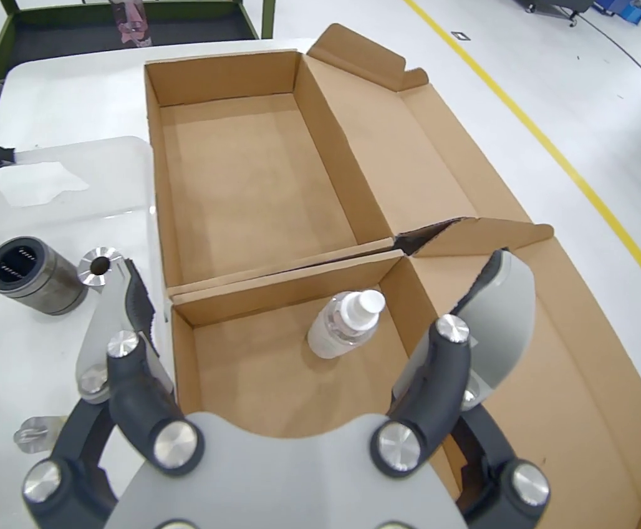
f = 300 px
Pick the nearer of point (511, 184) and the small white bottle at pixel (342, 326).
Looks like the small white bottle at pixel (342, 326).
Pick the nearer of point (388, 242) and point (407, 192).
Looks like point (388, 242).
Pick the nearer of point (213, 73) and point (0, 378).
Looks like point (0, 378).
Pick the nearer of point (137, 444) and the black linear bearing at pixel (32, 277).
Looks like point (137, 444).
